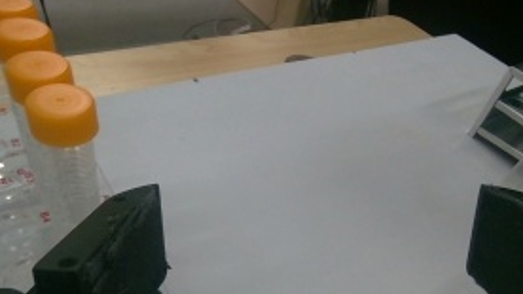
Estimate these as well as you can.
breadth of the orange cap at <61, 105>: 20 mm
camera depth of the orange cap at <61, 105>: 128 mm
